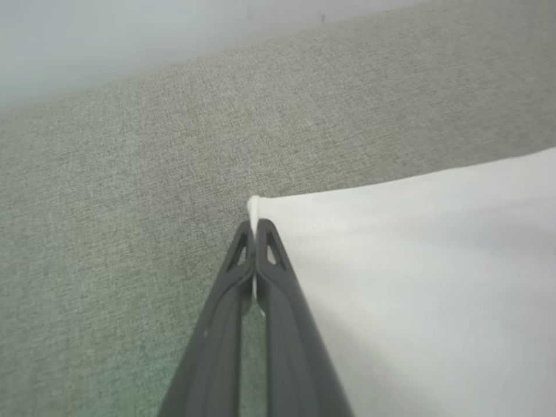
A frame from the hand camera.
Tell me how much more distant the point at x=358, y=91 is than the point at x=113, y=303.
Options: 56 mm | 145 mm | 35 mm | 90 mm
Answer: 56 mm
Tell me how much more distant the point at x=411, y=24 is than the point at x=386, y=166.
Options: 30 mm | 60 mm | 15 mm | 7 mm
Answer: 60 mm
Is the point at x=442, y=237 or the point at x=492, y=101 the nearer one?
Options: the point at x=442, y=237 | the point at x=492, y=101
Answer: the point at x=442, y=237
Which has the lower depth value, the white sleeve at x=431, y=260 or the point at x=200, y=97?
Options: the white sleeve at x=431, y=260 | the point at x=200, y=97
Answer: the white sleeve at x=431, y=260
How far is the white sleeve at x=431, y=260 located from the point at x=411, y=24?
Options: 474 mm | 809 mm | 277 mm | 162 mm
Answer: 162 mm
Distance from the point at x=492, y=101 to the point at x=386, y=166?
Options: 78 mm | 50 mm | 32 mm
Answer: 78 mm
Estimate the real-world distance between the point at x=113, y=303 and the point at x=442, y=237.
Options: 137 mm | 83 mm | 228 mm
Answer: 137 mm
